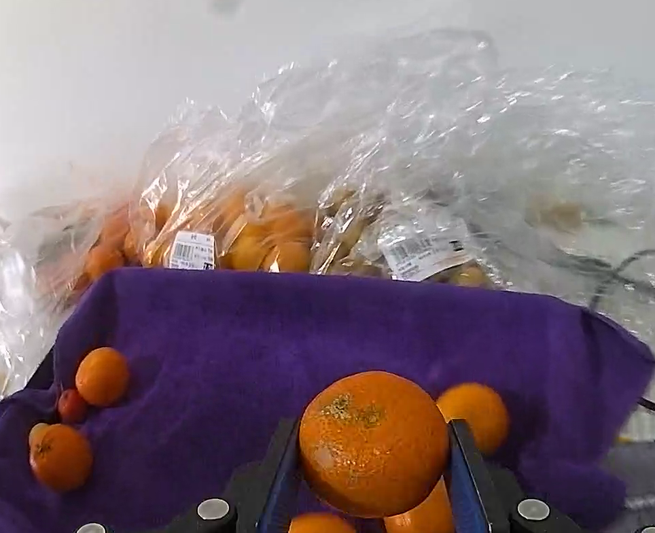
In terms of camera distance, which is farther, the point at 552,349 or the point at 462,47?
the point at 462,47

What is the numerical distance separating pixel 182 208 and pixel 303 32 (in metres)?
0.17

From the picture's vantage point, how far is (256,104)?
0.30 meters

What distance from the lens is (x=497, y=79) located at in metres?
0.24

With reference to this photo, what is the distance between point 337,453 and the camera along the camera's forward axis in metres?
0.09

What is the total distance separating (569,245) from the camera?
241 millimetres

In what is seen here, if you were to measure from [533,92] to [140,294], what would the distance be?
304 millimetres

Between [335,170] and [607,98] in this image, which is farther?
[335,170]

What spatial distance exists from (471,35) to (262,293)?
0.773 ft

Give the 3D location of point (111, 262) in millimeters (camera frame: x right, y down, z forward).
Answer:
(-206, -9, 360)

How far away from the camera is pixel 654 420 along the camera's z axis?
14.9cm

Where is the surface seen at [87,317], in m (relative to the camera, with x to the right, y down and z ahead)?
(-0.187, 0.033, 0.284)

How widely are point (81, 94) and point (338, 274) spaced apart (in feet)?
1.22

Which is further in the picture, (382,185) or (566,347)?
(382,185)

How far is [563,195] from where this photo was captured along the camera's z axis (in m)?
0.24

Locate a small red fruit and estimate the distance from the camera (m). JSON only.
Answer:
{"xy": [71, 403], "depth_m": 0.231}

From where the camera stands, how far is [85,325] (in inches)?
11.03

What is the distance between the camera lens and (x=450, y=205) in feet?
0.81
